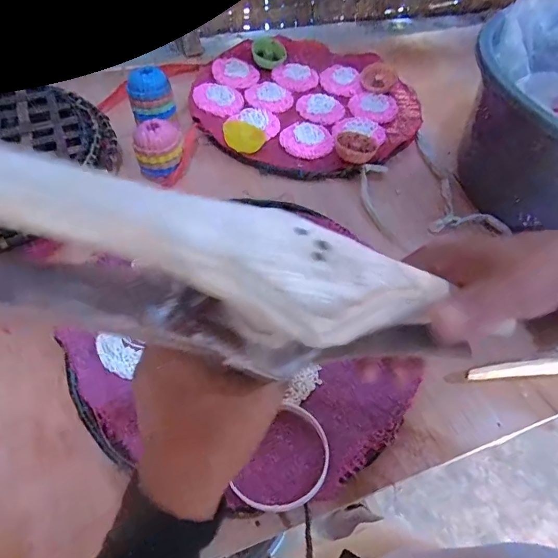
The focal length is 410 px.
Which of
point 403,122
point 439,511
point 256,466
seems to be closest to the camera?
point 256,466

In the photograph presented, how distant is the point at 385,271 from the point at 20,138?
21.12 inches

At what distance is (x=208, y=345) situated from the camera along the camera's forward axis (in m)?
0.175

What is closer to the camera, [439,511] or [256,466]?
[256,466]

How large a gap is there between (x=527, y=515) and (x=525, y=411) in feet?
3.340

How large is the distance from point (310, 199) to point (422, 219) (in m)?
0.152

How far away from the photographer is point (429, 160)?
60.8 centimetres

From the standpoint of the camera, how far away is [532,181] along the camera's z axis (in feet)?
1.538

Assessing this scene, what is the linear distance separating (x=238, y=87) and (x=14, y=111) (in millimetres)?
330

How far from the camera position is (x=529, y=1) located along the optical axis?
1.760ft

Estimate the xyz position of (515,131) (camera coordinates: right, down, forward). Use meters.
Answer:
(0.275, -0.172, 0.472)

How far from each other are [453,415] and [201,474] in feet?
0.977

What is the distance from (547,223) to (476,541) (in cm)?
104.2

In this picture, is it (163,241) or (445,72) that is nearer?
(163,241)

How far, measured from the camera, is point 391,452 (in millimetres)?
375

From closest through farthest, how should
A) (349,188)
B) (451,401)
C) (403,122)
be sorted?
(451,401), (349,188), (403,122)

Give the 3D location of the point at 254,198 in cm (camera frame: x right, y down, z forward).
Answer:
(-3.3, -11.0, 54.9)

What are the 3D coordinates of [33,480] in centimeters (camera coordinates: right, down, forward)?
(-20.9, 17.2, 34.5)

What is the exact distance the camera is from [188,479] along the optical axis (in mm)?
186

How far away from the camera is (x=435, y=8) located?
3.261 feet

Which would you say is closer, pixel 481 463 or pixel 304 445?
pixel 304 445

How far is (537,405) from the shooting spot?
16.27 inches

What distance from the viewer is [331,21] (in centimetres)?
95.1
